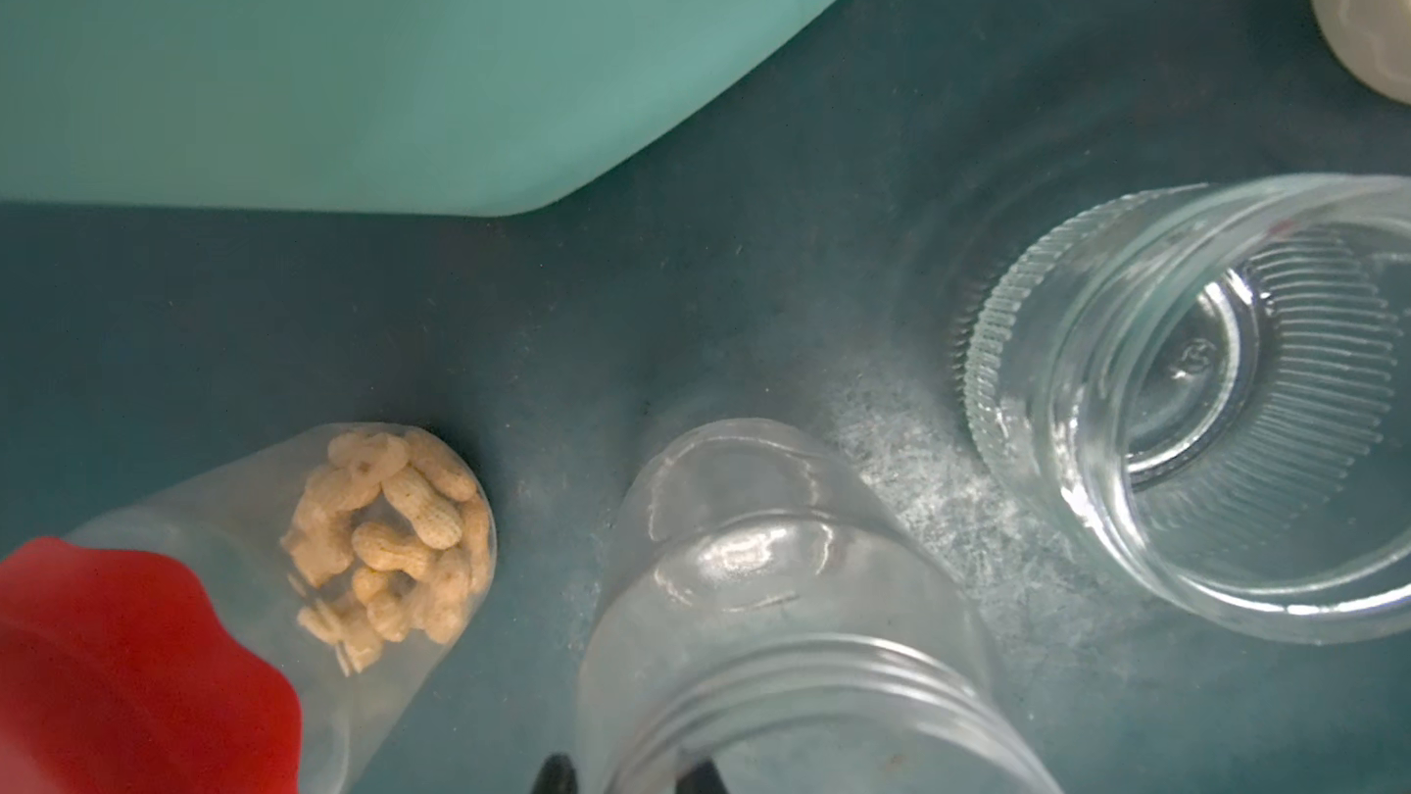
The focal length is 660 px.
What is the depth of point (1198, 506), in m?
0.172
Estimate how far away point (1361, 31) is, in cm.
14.6
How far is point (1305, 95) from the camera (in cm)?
15.8
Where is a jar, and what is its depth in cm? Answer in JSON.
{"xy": [1265, 386], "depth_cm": 16.4}
